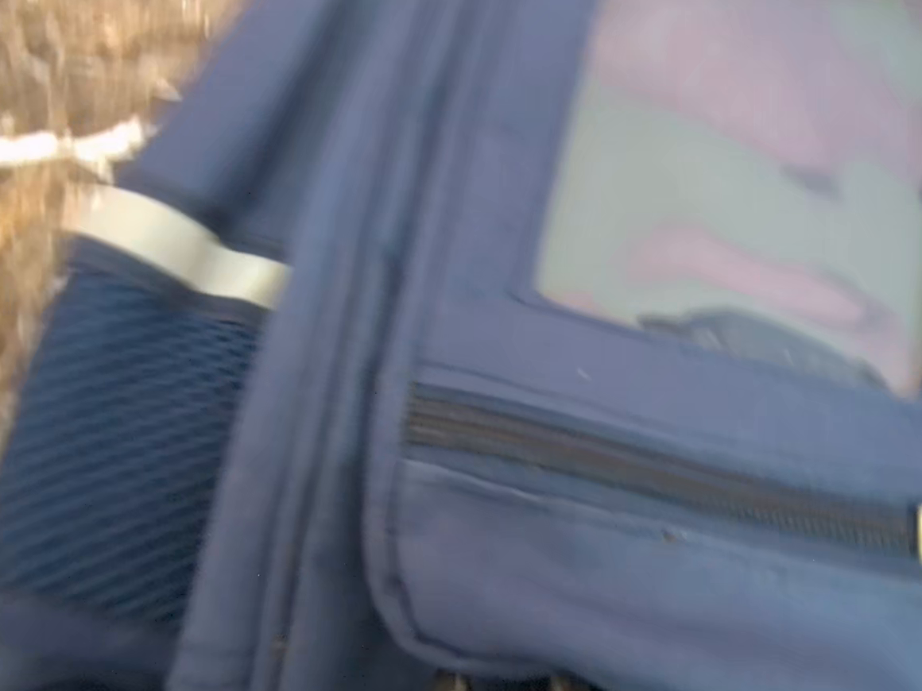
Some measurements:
the backpack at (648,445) along-axis offset from fingertips = 2.5 cm
TCP vertical move in camera frame for the backpack = up
the backpack side relative to gripper (left/right) = right
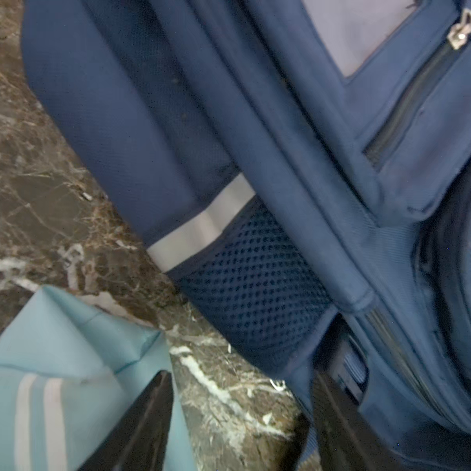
the large navy-blue fabric backpack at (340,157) along-axis offset from fingertips = 3.3 cm
TCP vertical move in camera frame for the large navy-blue fabric backpack = up
the large navy-blue fabric backpack side relative to gripper (left/right) = right
